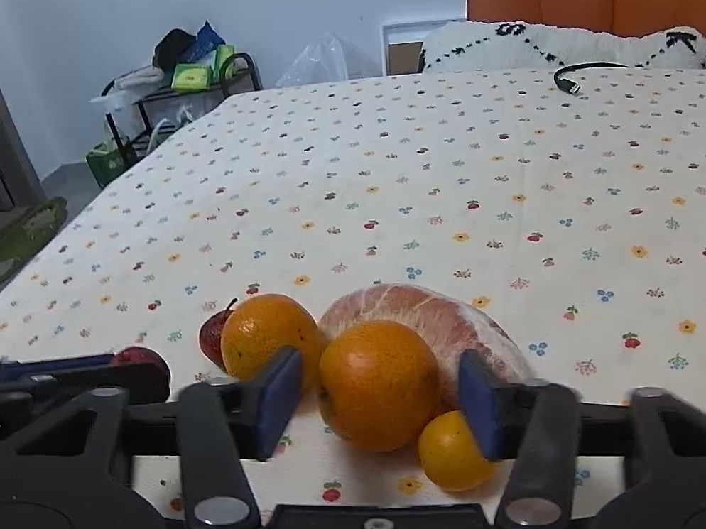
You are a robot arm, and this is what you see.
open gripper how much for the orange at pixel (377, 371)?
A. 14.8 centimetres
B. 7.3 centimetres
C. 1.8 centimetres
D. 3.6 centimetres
D
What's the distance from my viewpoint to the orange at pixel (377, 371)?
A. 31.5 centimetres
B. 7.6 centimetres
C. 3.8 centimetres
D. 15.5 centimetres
D
